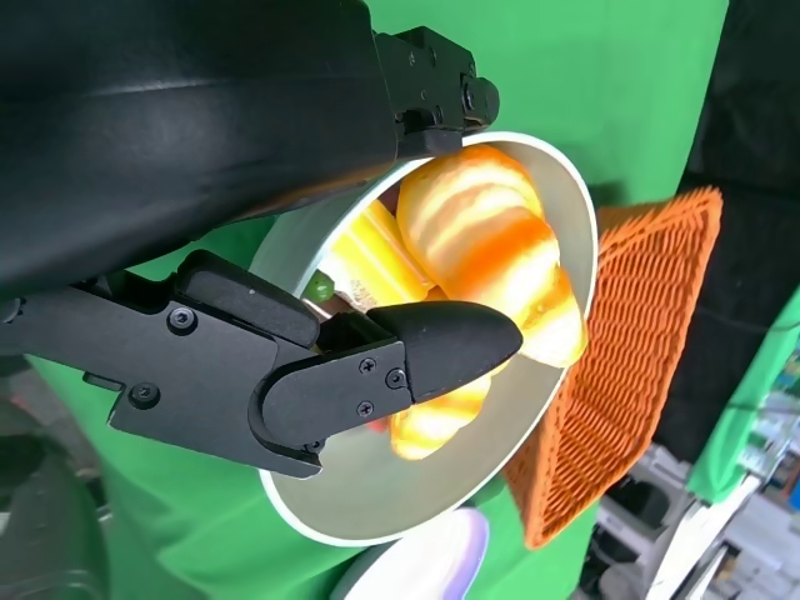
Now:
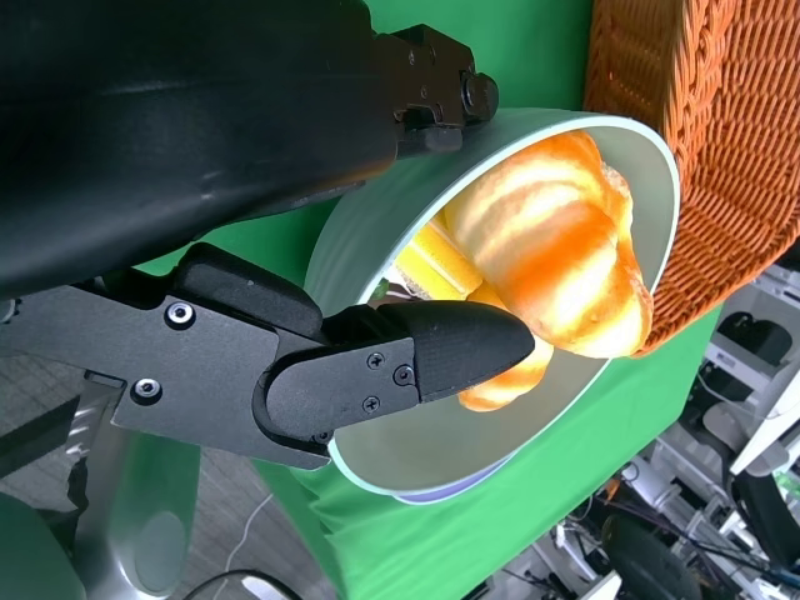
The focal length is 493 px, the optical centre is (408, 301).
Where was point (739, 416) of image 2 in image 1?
[631, 580]
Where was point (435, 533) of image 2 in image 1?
out of view
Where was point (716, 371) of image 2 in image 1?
[607, 535]
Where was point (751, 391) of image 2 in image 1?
[638, 556]
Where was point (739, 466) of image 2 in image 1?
out of view
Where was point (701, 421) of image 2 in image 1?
[598, 585]
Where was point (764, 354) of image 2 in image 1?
[646, 516]
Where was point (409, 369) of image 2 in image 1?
moved
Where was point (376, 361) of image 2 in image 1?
moved
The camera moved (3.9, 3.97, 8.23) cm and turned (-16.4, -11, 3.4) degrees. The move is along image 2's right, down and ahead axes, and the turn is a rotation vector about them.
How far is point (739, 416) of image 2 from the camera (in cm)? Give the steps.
Same point in image 1: (631, 580)
Lens distortion: small
Without the rotation = (631, 580) rotated by (16.4, 11, -3.4) degrees = (736, 419)
Parallax in x = 736 - 739 = -3 px, too small to triangulate
Depth by eye: about 179.5 cm
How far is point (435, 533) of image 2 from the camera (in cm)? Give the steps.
Same point in image 1: out of view, so can't triangulate
Depth by eye: about 53.9 cm
